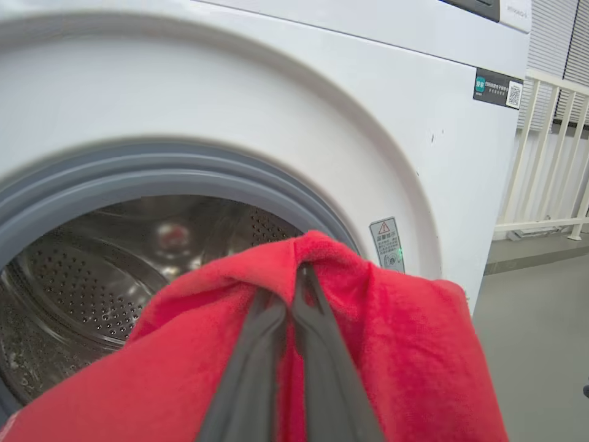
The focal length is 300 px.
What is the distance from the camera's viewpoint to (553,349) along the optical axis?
95.4 cm

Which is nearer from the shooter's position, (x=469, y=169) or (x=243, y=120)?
(x=243, y=120)

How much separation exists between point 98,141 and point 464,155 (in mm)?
254

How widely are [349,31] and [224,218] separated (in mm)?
376

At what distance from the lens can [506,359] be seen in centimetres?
90.3

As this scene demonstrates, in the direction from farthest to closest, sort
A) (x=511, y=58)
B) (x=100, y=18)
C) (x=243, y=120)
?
(x=511, y=58) > (x=243, y=120) > (x=100, y=18)

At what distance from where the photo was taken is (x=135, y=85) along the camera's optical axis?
0.146m

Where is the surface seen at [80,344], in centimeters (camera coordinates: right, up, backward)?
(-31.8, -18.3, -44.4)

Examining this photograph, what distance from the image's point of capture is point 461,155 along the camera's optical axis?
0.240m

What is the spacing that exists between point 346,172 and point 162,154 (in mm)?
121

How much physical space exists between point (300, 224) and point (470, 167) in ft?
0.509

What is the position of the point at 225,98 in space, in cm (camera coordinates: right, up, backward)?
(-3.8, 6.7, -16.4)

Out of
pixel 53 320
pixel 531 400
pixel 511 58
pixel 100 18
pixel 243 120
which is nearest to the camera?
pixel 100 18

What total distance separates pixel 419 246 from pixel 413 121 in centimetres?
11.0

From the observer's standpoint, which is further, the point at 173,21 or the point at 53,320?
the point at 53,320

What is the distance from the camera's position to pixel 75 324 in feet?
1.466

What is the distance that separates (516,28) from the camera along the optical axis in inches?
9.29

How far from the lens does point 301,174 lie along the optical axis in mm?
202

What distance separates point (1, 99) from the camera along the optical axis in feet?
0.416

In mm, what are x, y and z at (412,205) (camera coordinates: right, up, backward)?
(96, 12, -244)

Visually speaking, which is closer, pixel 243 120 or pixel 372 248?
pixel 243 120

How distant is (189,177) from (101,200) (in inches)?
1.85

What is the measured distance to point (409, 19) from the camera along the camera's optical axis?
0.193 m
